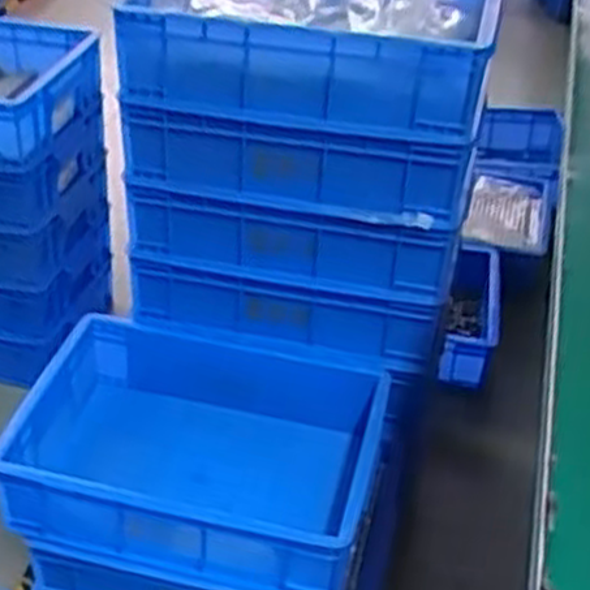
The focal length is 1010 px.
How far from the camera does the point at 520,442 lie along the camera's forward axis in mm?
1518

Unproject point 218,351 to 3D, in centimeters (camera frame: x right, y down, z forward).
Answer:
(-10.0, 7.2, 129.3)

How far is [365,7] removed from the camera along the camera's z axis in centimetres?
117.0

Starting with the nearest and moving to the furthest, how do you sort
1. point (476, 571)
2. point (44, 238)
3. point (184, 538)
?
point (184, 538) → point (476, 571) → point (44, 238)

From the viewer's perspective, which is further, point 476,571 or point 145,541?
point 476,571

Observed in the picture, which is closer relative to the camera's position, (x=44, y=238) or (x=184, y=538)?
(x=184, y=538)

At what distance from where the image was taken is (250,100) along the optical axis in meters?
1.150

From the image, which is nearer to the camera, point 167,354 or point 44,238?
point 167,354

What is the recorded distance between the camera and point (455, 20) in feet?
3.651

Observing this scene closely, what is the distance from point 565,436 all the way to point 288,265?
72.7 centimetres

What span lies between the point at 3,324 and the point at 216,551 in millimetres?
690

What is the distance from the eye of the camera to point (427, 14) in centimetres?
109.5

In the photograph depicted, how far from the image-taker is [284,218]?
1196 mm

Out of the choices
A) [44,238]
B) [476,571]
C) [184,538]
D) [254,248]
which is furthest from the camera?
[44,238]

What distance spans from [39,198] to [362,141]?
23.66 inches

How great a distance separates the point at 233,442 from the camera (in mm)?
1298

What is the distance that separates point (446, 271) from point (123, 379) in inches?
17.80

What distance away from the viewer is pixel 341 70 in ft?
3.591

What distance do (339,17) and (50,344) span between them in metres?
0.725

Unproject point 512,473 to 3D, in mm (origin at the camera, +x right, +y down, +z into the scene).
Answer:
(318, 263, 1501)

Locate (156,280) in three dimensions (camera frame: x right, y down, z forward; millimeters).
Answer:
(-176, -18, 1278)

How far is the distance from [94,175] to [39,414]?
61.1cm

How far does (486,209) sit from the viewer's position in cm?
197.2
